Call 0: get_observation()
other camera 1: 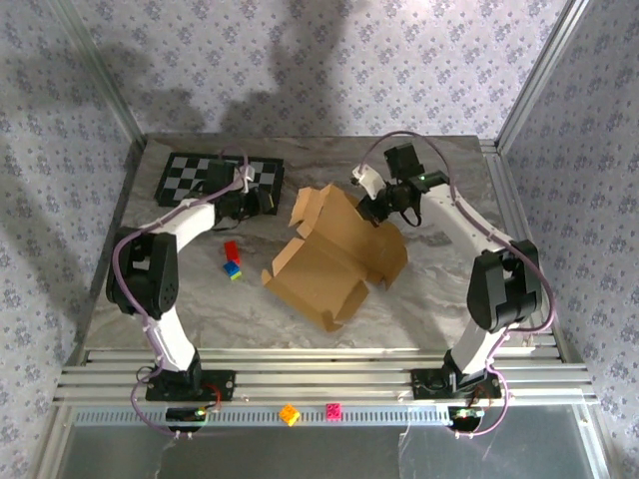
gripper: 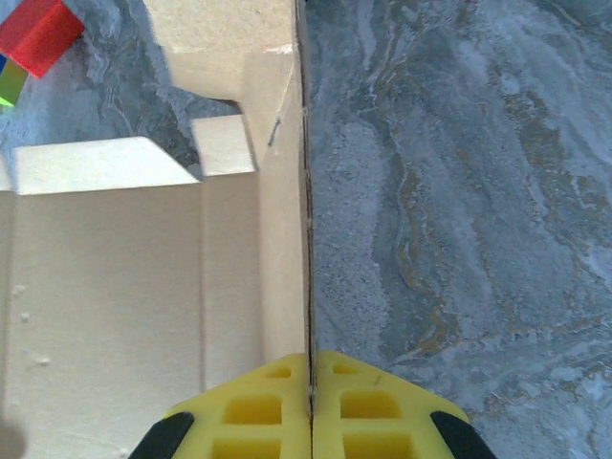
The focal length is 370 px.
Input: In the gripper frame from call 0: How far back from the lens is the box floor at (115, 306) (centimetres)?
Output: Approximately 24.6 centimetres
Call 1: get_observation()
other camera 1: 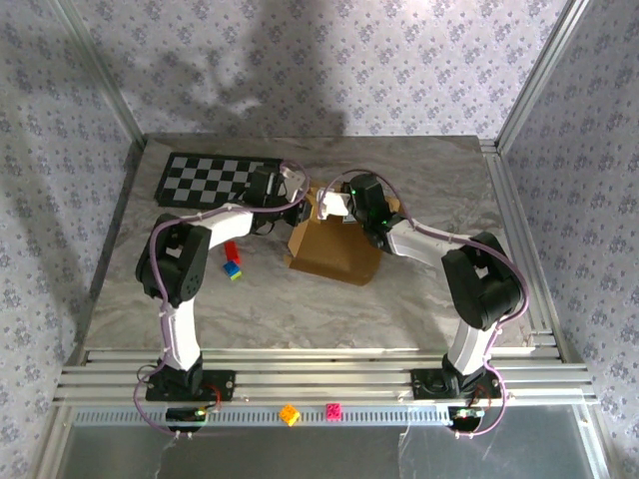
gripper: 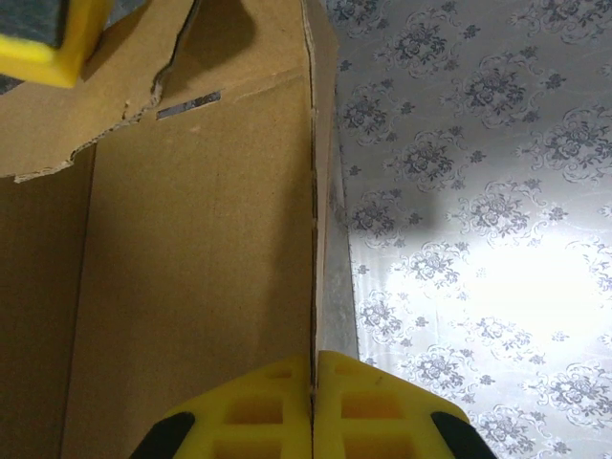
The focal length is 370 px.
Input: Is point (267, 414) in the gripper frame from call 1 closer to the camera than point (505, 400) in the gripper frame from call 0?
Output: Yes
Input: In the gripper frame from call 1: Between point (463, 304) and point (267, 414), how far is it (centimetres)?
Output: Approximately 36.4 centimetres
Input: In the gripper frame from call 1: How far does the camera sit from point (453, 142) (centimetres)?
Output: Approximately 37.1 centimetres
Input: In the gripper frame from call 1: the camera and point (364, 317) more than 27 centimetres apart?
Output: Yes
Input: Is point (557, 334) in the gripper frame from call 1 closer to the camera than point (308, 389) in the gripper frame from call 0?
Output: No
